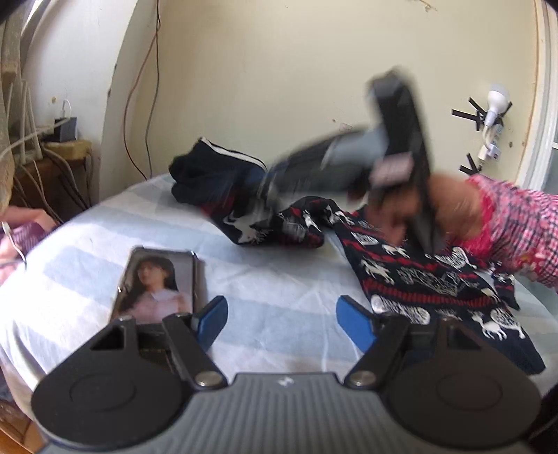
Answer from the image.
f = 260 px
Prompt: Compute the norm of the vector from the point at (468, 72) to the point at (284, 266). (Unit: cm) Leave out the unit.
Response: 84.4

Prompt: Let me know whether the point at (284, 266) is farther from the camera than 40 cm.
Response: no

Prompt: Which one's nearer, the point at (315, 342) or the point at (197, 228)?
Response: point at (315, 342)

